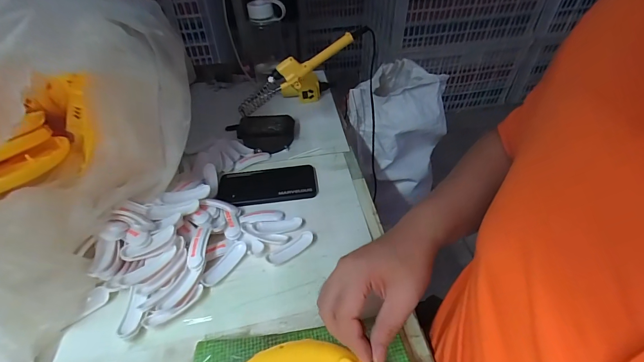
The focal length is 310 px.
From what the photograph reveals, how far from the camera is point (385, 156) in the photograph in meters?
0.780

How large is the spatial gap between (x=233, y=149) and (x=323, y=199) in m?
0.216

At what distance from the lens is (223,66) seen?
0.866m

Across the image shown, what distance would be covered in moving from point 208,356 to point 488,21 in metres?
1.907

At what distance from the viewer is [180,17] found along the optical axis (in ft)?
4.299

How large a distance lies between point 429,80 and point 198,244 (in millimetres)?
657

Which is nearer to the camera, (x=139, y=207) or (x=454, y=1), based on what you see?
(x=139, y=207)

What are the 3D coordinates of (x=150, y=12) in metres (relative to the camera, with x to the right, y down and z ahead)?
(-0.182, -0.178, 0.330)

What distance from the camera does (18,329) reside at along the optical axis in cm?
32.1

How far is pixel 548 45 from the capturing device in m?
1.757

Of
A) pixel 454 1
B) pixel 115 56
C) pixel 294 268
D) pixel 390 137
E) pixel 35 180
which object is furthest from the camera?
pixel 454 1

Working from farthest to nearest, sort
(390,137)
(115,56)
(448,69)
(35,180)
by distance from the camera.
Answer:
1. (448,69)
2. (390,137)
3. (35,180)
4. (115,56)

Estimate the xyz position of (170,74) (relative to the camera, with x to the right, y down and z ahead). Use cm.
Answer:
(-18.0, -12.7, 36.9)

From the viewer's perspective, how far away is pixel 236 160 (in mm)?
569

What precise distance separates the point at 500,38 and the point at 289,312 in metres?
1.900

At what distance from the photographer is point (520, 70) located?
6.159ft

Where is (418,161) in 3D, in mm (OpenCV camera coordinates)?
(261, -52, 838)

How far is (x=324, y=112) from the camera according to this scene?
0.710m

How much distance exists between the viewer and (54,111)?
1.942ft

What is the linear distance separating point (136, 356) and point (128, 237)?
14.2 cm

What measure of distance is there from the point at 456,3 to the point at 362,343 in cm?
171.5

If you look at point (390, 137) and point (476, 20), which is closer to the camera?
point (390, 137)
